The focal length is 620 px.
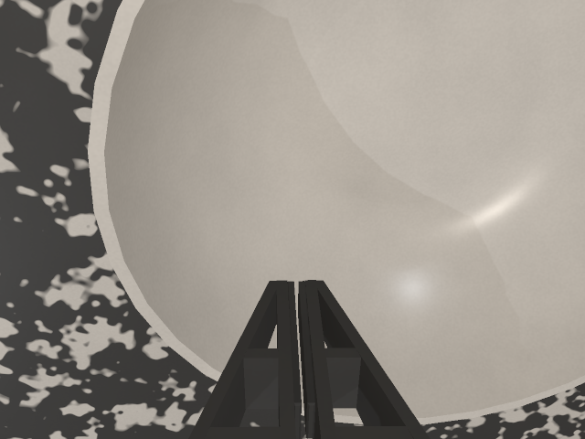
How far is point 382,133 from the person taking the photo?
167mm

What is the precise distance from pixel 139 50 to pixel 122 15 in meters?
0.011

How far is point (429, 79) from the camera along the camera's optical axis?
16.0cm

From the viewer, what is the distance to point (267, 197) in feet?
0.557

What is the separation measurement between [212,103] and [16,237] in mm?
76

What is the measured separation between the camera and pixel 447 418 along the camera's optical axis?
175 millimetres

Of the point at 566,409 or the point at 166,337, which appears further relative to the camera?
the point at 566,409

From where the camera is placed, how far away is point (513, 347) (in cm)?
18.1

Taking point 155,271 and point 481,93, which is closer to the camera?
point 155,271

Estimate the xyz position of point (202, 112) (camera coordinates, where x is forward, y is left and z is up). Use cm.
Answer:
(14.5, 2.1, 2.5)

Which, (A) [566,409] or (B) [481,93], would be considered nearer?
(B) [481,93]

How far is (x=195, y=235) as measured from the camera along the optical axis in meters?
0.154

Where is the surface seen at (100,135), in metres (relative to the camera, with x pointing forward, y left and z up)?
(0.112, 0.035, 0.015)

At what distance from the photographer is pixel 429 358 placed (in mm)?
182

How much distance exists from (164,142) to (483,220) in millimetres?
99

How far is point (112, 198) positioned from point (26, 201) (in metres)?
0.061

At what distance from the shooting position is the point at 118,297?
19.4 cm
